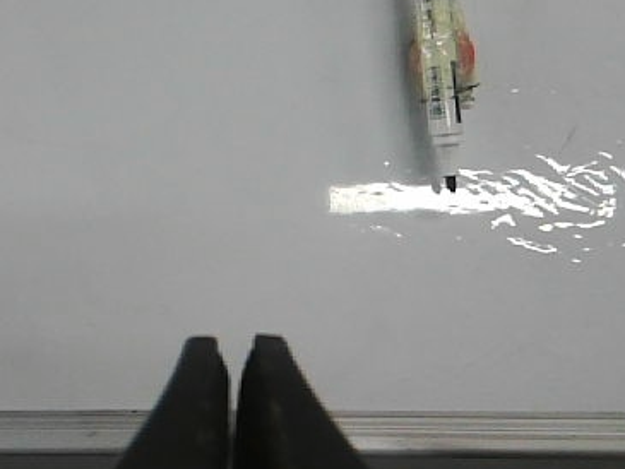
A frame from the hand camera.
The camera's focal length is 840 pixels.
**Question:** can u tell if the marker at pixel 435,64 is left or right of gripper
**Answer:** Right.

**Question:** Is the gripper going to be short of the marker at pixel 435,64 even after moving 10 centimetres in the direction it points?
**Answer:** Yes.

